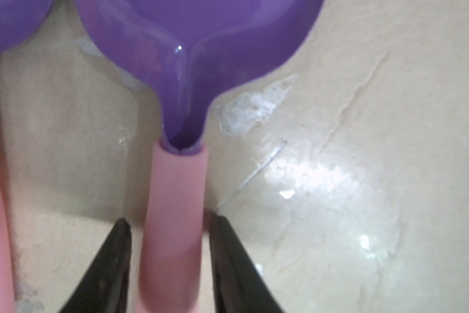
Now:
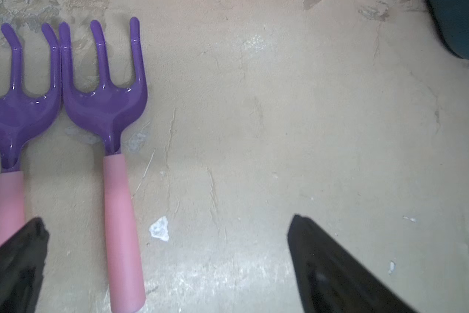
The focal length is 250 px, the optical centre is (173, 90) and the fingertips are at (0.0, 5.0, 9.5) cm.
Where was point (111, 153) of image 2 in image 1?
[176, 151]
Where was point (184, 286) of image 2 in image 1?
out of view
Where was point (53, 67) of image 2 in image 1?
out of view
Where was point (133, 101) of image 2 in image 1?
[270, 11]
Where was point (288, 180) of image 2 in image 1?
out of view
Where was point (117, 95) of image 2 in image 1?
out of view
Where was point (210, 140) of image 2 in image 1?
[449, 164]
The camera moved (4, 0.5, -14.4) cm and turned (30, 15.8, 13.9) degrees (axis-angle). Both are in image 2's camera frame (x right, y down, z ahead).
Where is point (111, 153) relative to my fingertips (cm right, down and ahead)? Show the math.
Match in image 1: (176, 151)
Lens distortion: small
With the camera's turn undone = (176, 151) rotated by (-30, -15.8, -13.9) degrees = (134, 340)
Disparity in y = 340 − 153 = 187 px
Pixels from centre = 340 − 90 = 250 px
Depth = (focal length × move down − pixels from centre × move ahead) / disparity = (250 × 0.5 − 250 × (-14.4)) / 187 = (125 − (-3600)) / 187 = 3725 / 187 = 19.9 cm
Right of the camera ≈ -4.9 cm
Down from the camera ≈ 4.7 cm
From the fingertips = (right, down, depth) − fingertips = (-4.9, 4.7, 19.9) − (0.0, 5.0, 9.5) = (-4.9, -0.3, 10.4) cm
Between the fingers? no
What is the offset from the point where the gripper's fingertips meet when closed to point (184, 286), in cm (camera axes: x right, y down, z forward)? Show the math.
Match in image 1: out of view, so can't triangulate
Depth by eye ≈ 20.0 cm
Right of the camera ≈ 1.0 cm
Down from the camera ≈ 14.7 cm
From the fingertips = (right, down, depth) − fingertips = (1.0, 14.7, 20.0) − (0.0, 5.0, 9.5) = (1.0, 9.7, 10.5) cm
Between the fingers? no
